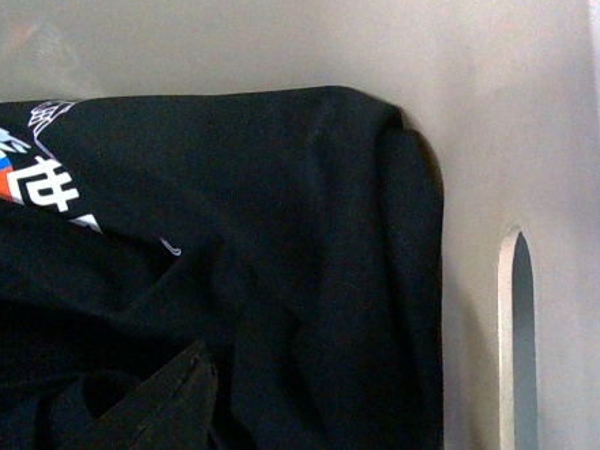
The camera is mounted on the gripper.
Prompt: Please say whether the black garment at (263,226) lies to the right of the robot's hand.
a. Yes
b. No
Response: b

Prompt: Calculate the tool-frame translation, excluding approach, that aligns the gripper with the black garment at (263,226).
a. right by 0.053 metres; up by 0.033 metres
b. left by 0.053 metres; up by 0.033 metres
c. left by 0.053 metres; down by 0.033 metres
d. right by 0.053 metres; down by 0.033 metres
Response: c

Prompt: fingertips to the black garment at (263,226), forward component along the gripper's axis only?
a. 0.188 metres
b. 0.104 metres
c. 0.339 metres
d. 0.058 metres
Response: b

